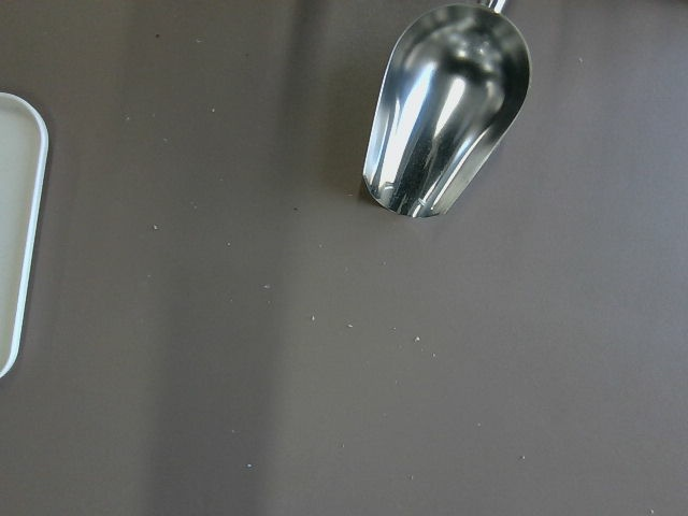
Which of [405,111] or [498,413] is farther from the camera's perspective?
[498,413]

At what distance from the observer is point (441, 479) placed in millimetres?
385

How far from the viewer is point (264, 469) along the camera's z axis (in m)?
0.38

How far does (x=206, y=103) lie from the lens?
0.38 meters

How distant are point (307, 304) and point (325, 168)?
10.5 cm

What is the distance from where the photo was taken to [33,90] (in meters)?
0.38

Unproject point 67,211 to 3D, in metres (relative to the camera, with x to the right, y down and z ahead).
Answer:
(-0.211, -0.034, 0.378)

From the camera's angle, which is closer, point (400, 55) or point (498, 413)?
point (400, 55)

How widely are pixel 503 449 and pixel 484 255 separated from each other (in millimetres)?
152

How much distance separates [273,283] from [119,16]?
23.3 cm

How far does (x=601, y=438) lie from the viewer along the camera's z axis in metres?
0.39

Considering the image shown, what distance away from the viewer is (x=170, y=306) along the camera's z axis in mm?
380

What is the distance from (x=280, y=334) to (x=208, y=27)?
24.0 centimetres

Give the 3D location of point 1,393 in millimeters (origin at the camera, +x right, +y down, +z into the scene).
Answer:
(-263, 106, 379)

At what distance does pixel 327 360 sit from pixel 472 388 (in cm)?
11.4

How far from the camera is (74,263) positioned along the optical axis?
1.241ft

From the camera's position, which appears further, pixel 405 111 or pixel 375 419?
pixel 375 419

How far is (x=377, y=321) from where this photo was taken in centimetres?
38.2

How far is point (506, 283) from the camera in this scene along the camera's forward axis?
0.38 m

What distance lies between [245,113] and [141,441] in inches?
10.37

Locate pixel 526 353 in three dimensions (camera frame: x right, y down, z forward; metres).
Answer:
(0.140, 0.075, 0.384)
